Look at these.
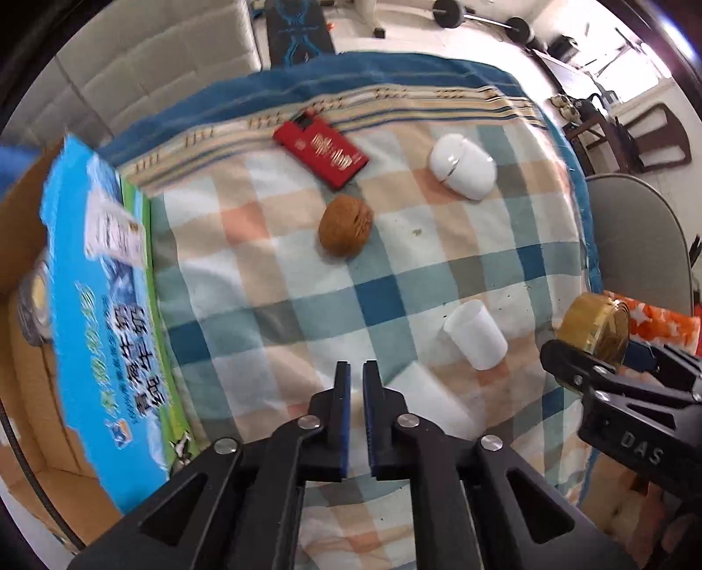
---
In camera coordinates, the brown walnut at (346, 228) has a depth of sixteen centimetres.
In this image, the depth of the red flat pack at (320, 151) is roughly eighteen centimetres.
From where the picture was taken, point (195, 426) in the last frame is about sixteen centimetres away.
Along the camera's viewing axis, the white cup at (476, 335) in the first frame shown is eighteen centimetres out.
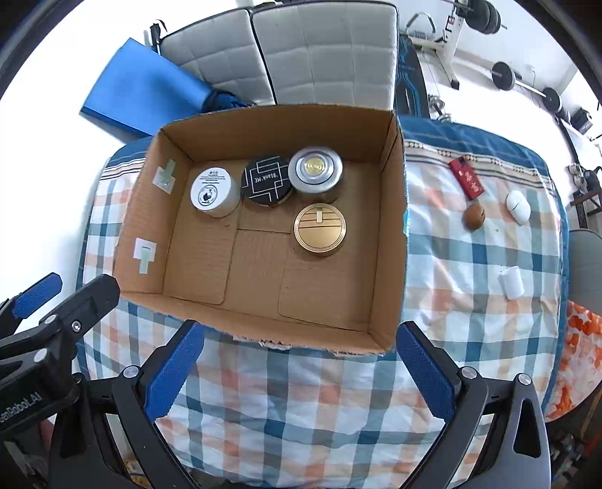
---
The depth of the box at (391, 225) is twenty-four centimetres.
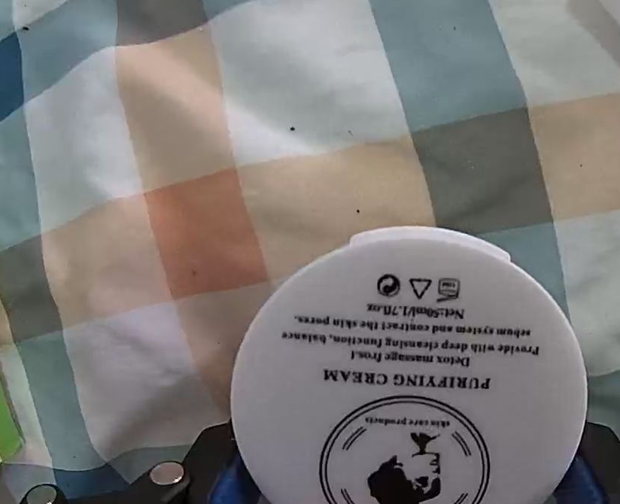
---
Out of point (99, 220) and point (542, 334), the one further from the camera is point (99, 220).
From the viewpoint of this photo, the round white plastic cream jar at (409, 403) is eight centimetres away.
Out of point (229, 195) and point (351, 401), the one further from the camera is point (229, 195).
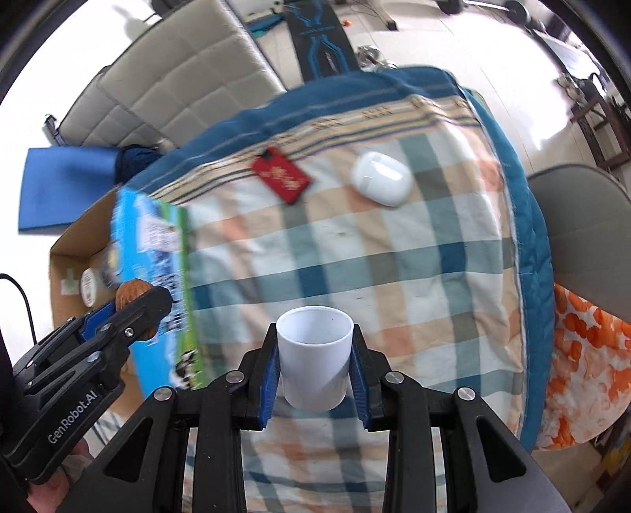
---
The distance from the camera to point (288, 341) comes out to nine centimetres.
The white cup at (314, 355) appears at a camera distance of nine centimetres.
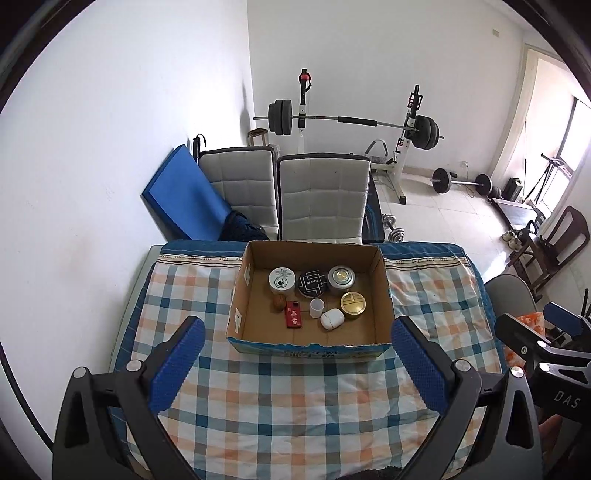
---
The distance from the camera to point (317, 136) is two hundred twenty centimetres.
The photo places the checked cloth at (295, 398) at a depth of forty-one centimetres.
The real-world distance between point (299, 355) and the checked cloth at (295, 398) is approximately eleven centimetres.
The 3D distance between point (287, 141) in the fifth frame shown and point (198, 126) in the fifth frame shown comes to one hundred thirty-eight centimetres.
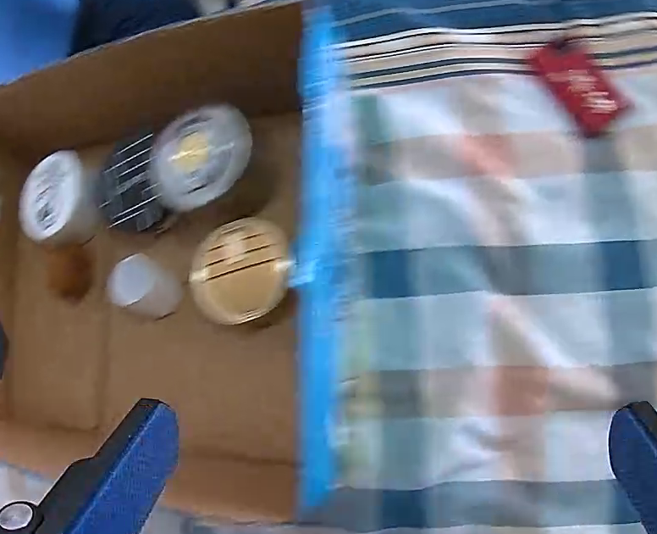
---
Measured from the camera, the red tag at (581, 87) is thirty centimetres away.
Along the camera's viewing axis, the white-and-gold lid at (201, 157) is thirty-three centimetres out.
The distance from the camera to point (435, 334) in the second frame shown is twenty-seven centimetres.
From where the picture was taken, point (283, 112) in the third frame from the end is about twenty-six centimetres away.
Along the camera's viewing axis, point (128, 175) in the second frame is forty-two centimetres out.
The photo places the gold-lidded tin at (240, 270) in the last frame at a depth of thirty-four centimetres.
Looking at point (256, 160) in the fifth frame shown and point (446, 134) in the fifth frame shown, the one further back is point (446, 134) in the fifth frame shown.
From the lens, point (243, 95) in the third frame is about thirteen centimetres away.
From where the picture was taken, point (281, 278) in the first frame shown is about eighteen centimetres away.
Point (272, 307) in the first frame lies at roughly eighteen centimetres from the camera.
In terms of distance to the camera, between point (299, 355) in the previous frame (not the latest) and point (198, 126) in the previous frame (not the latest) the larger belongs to point (198, 126) in the previous frame (not the latest).
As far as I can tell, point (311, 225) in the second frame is thirty centimetres from the camera.
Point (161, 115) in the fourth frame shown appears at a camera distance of fifty-two centimetres.
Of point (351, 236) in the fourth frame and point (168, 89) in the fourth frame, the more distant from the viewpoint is point (168, 89) in the fourth frame.
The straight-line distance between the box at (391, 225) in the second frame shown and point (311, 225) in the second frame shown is eleven centimetres.
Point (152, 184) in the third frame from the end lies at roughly thirty-one centimetres from the camera.
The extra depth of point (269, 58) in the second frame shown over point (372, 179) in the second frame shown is eighteen centimetres.
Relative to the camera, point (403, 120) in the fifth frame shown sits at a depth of one hundred ninety-three centimetres.
